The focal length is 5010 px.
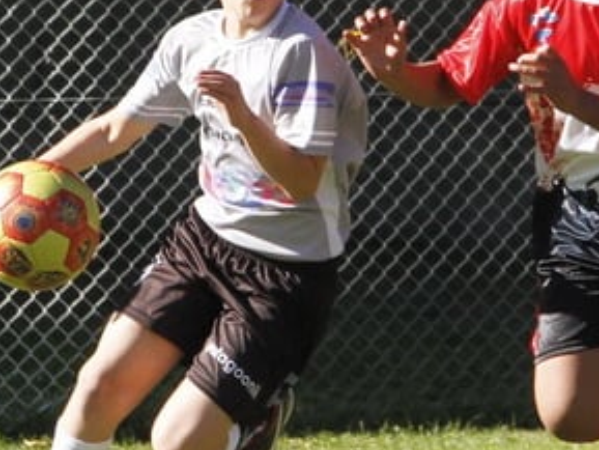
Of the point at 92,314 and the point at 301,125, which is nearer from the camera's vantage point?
the point at 301,125

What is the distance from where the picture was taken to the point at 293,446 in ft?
56.5

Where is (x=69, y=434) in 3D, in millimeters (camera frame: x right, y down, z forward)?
(-535, 487, 11674)

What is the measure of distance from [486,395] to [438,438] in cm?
116

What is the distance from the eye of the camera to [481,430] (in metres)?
17.9

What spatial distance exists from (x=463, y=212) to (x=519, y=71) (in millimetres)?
12489

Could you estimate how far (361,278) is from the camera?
21.7 metres

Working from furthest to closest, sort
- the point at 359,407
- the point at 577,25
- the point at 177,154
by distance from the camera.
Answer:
the point at 177,154 > the point at 359,407 > the point at 577,25

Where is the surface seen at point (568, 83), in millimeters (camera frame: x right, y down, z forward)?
(556, -291, 10344)

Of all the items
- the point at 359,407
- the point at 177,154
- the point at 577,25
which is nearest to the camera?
the point at 577,25

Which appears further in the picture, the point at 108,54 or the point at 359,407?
the point at 108,54

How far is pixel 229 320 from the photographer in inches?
456

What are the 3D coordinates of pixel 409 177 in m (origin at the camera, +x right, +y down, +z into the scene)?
(0.51, -0.22, 23.37)

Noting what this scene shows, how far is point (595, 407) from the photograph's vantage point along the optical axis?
11276 mm

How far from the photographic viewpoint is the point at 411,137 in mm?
23134

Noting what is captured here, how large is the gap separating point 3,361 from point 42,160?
22.6 ft

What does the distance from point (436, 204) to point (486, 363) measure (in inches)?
144

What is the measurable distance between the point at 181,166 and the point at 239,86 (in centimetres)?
1165

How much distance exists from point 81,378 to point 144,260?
928 cm

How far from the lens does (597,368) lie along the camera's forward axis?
443 inches

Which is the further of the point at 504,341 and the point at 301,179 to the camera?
the point at 504,341

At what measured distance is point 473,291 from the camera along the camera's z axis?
21.6 metres

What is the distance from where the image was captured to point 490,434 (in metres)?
17.7
